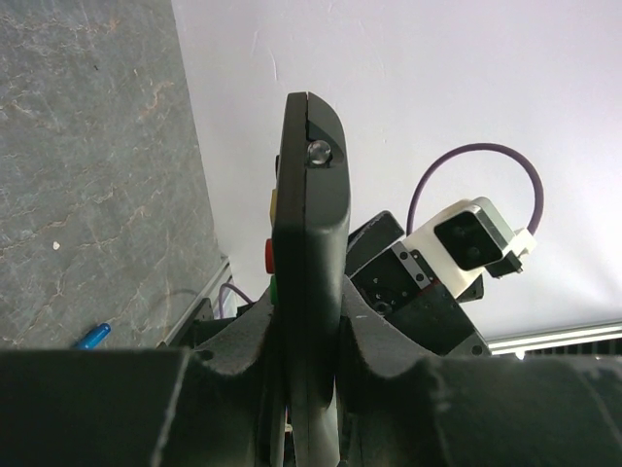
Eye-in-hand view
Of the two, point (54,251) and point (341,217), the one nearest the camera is point (341,217).
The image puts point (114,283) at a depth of 37 centimeters.
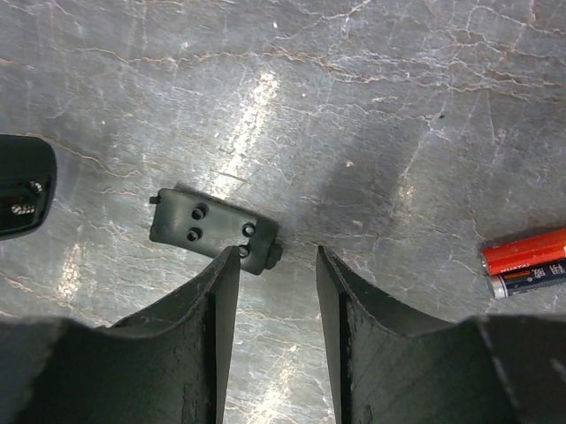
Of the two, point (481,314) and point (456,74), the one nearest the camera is point (456,74).
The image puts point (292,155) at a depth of 15 centimeters.
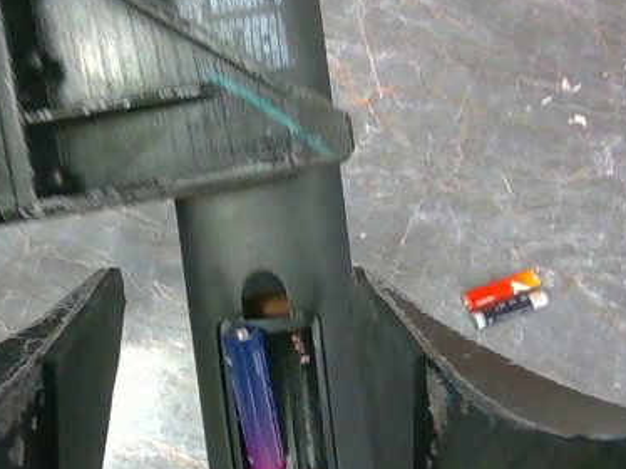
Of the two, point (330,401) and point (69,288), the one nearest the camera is point (330,401).
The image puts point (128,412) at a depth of 35 centimeters.
